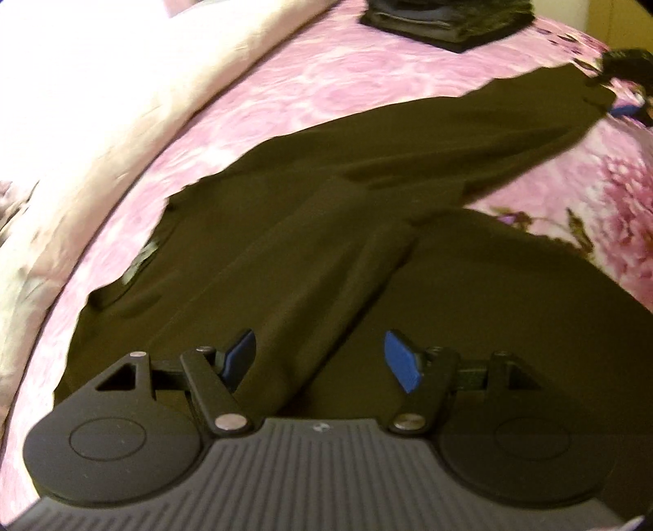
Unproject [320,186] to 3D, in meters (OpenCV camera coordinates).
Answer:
(-0.003, -0.067, 0.261)

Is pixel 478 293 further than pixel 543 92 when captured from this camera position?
No

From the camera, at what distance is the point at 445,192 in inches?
8.77

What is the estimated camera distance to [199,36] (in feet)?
1.313

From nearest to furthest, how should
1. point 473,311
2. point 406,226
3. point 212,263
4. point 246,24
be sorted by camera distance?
point 473,311 → point 406,226 → point 212,263 → point 246,24

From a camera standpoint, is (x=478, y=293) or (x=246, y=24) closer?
(x=478, y=293)

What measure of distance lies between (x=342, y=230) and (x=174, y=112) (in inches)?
14.05

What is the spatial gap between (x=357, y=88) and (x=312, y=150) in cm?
12.8

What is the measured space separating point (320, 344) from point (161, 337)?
5.75 inches

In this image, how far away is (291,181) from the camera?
276 millimetres

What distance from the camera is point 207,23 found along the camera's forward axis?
1.367 ft

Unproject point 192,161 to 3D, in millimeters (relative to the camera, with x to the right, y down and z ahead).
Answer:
(-178, -135, 366)

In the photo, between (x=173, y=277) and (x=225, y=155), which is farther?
(x=225, y=155)

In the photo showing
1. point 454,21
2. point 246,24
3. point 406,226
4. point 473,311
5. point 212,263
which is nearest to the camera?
point 473,311

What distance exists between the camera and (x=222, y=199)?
294 mm

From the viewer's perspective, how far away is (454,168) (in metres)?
0.236

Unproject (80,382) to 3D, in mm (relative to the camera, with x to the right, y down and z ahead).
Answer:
(-264, 130, 229)

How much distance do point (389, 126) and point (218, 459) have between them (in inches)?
11.69

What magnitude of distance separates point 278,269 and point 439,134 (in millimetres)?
194

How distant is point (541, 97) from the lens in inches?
9.82

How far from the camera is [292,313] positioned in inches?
8.24

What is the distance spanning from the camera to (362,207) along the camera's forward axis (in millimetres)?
235

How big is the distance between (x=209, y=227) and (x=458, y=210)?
226 millimetres
